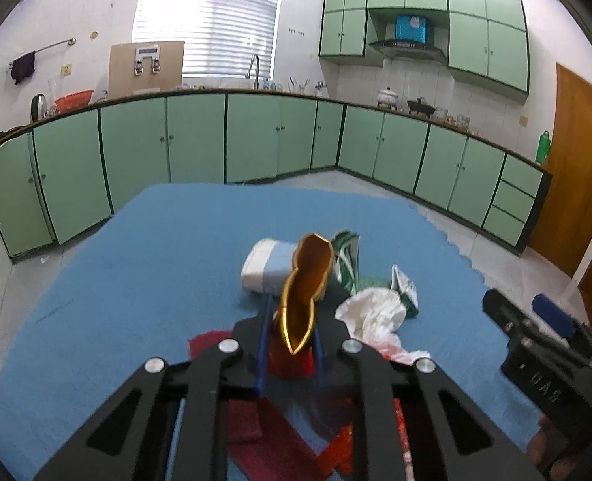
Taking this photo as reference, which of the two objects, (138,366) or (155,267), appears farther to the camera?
(155,267)

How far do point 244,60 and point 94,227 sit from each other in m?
1.947

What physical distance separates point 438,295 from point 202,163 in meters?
1.676

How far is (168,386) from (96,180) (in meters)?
1.562

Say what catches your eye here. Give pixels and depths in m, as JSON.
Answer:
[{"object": "blue table cloth", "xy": [130, 267], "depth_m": 0.239}]

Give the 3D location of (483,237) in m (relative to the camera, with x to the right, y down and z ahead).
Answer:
(1.626, -0.033, 1.648)

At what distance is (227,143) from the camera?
64.06 inches

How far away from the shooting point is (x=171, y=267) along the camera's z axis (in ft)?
0.821

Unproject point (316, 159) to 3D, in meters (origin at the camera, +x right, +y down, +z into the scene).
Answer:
(0.216, -0.830, 2.388)

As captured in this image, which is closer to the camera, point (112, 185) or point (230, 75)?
point (112, 185)

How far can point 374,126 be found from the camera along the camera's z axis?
7.060 feet

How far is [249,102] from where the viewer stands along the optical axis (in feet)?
5.148

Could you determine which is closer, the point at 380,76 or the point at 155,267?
the point at 155,267

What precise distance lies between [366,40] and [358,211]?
2.635 metres

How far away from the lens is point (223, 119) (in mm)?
1509

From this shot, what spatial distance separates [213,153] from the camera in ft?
5.210

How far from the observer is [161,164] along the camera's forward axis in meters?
1.350

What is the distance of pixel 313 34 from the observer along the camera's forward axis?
6.935 ft
